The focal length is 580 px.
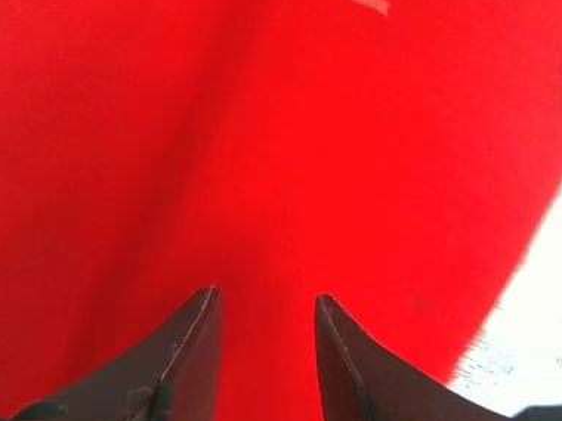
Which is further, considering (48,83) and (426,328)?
(426,328)

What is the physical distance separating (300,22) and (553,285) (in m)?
0.129

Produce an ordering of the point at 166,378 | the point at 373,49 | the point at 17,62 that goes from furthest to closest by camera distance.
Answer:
the point at 373,49 → the point at 17,62 → the point at 166,378

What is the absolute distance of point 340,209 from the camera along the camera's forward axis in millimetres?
180

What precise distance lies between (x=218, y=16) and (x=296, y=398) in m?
0.122

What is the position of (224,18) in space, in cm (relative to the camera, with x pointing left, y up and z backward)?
(1.6, 5.2, -16.0)

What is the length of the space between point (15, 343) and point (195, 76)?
94mm

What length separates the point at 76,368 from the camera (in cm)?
17.1

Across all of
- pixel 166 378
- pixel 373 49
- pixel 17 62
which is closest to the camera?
pixel 166 378

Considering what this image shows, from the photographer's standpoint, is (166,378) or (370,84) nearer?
(166,378)

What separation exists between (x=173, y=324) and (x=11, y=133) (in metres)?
0.077

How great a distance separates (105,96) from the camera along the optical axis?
0.157m

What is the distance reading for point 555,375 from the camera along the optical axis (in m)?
0.220

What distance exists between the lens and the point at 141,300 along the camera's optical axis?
0.172m

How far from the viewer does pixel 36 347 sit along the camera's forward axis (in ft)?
0.551

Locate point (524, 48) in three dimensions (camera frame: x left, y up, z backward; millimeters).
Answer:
(-74, 50, -180)

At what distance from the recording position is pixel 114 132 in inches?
6.28

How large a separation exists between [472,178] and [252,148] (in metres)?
0.072

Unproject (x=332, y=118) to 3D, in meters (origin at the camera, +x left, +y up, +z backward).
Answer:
(-0.015, 0.027, -0.174)

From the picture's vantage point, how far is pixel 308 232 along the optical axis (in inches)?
7.06

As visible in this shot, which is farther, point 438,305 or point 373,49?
point 438,305

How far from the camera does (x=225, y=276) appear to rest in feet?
0.584
